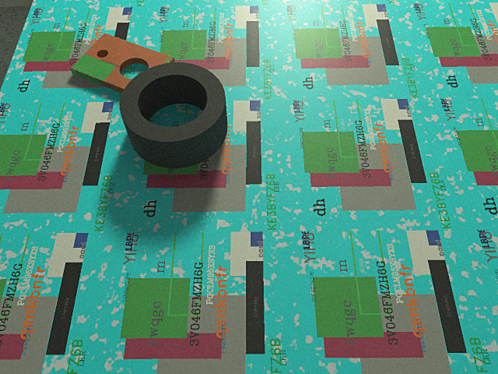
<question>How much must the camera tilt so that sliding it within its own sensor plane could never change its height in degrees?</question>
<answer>32°</answer>
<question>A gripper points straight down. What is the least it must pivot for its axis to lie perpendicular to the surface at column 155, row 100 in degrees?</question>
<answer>90°</answer>
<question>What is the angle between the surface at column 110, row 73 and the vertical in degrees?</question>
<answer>90°</answer>
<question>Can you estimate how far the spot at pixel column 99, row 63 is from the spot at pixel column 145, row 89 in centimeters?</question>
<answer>11.4 centimeters</answer>
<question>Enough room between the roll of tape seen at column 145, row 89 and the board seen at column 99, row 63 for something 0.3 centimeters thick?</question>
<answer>yes</answer>
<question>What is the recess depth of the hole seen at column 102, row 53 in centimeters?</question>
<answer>0.5 centimeters</answer>
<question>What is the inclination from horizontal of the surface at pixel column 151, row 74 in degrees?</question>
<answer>0°</answer>
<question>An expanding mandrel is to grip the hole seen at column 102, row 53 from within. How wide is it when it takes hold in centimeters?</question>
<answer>1.5 centimeters</answer>
